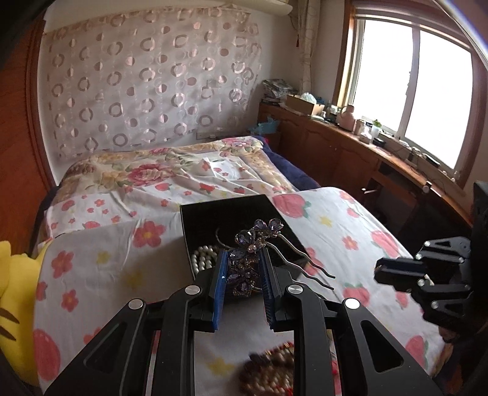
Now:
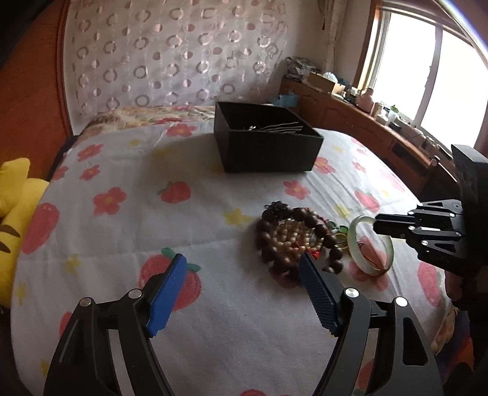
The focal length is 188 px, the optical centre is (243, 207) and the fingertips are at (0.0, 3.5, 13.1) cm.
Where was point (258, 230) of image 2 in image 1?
[241, 380]
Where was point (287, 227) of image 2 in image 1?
[268, 373]
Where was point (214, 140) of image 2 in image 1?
[185, 251]
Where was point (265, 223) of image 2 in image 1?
[246, 375]
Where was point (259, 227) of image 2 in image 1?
[242, 378]
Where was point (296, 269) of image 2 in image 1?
out of view
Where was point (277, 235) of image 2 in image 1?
[258, 381]
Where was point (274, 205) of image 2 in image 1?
[254, 357]
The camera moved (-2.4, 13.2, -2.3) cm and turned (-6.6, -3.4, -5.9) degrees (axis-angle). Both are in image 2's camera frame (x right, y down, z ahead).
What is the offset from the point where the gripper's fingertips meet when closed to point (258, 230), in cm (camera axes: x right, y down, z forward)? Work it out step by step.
In image 1: (241, 380)
Lens distortion: too large to triangulate
Estimated depth ≈ 16.5 cm
Right of the camera = (x - centre x) * depth / focal length = (258 - 243) * 16.5 / 188 = 1.3 cm
Down from the camera = (y - centre y) * depth / focal length = (230 - 207) * 16.5 / 188 = 2.0 cm
Offset = (right, down, depth) - fingertips = (1.3, 2.0, 16.5) - (0.0, 3.5, 13.1) = (1.3, -1.5, 3.4) cm
Between the fingers? no
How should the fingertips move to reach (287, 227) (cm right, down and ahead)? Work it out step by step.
In image 1: (268, 373)
Lens distortion: too large to triangulate
Estimated depth ≈ 16.8 cm
Right of the camera = (x - centre x) * depth / focal length = (287 - 243) * 16.8 / 188 = 3.9 cm
Down from the camera = (y - centre y) * depth / focal length = (227 - 207) * 16.8 / 188 = 1.8 cm
Offset = (right, down, depth) - fingertips = (3.9, 1.8, 16.8) - (0.0, 3.5, 13.1) = (3.9, -1.7, 3.7) cm
Between the fingers? no
